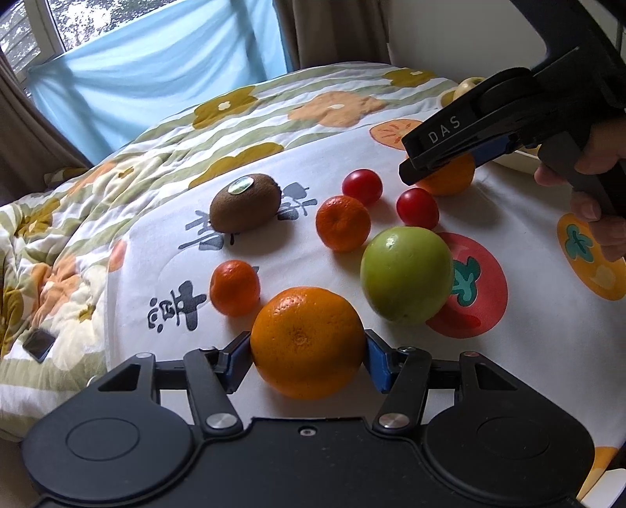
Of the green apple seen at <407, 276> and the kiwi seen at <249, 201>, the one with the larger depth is the kiwi.
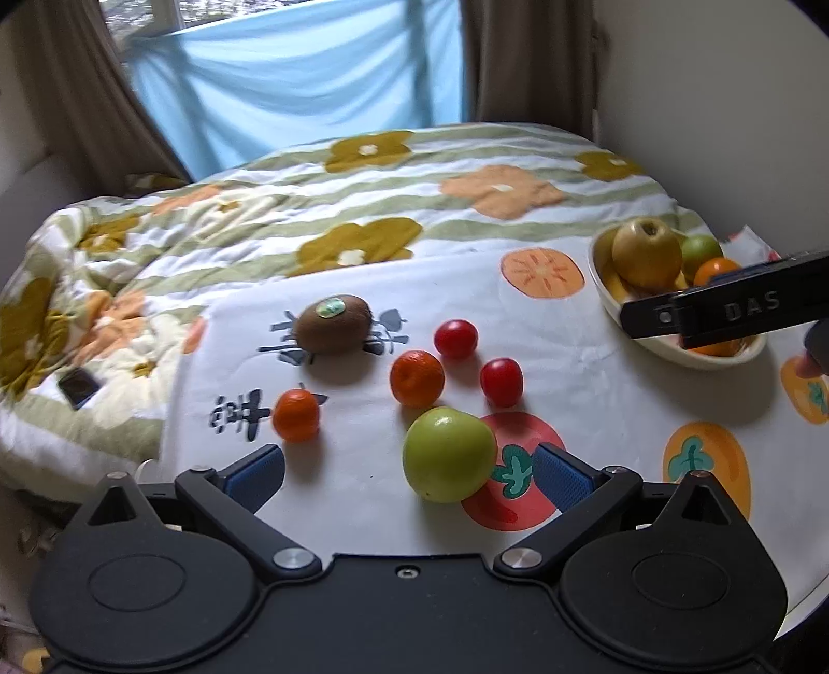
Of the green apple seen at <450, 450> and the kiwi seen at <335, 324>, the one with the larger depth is the kiwi.
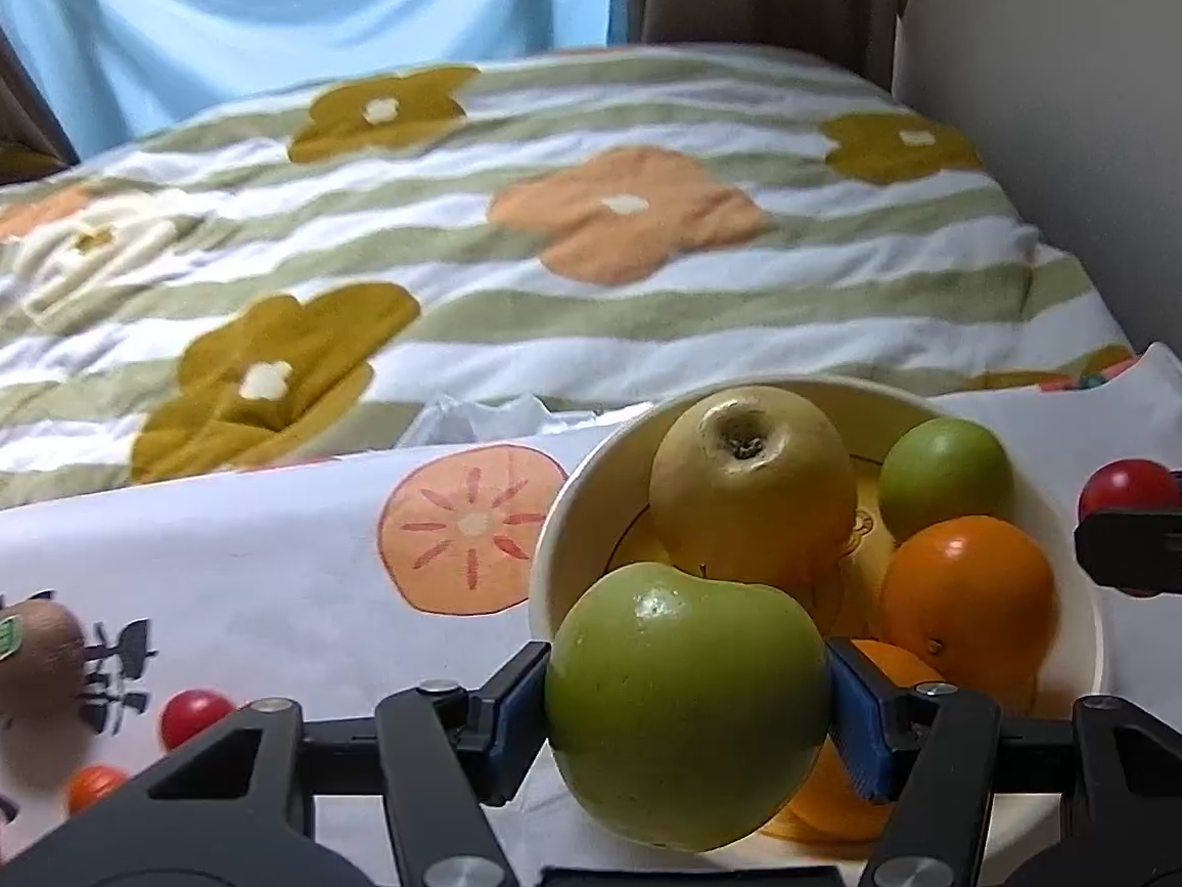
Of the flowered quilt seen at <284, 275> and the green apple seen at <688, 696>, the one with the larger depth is the flowered quilt.
